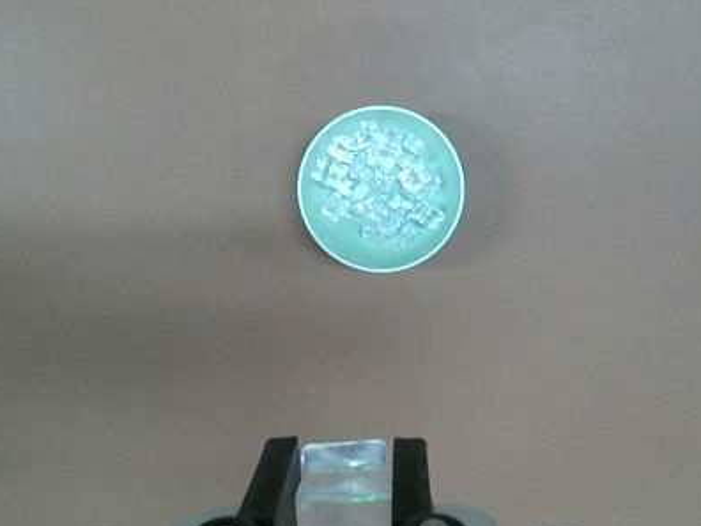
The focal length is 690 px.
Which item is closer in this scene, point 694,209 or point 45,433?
point 694,209

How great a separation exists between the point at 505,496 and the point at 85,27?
571 mm

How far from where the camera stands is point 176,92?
604 mm

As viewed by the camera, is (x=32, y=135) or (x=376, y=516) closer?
(x=376, y=516)

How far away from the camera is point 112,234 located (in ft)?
2.087

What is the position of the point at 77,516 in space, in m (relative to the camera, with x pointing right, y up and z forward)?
(-0.267, -0.248, 0.698)

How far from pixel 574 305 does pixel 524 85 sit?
0.651 feet

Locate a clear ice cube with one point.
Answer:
[340, 507]

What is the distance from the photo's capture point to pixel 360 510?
141 mm

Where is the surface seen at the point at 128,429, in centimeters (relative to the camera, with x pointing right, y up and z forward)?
(-21.1, -15.8, 67.3)

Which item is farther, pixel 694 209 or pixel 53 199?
pixel 53 199

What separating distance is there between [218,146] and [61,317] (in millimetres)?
223

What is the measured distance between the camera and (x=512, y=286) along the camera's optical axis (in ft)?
1.987

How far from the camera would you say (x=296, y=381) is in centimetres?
64.6

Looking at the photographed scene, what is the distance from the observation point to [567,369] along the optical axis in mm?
615

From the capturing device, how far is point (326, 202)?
585 millimetres

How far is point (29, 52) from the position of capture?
2.003 ft
